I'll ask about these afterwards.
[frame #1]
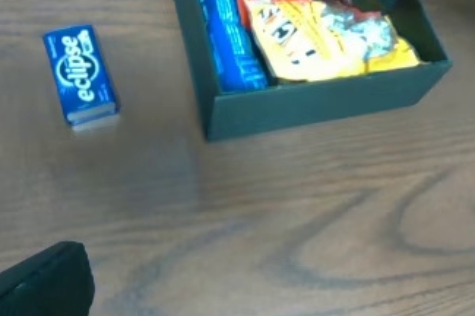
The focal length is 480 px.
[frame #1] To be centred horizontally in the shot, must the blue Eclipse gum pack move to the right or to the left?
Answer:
right
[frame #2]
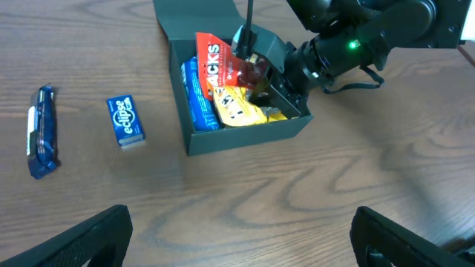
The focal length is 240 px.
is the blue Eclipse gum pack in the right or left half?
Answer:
left
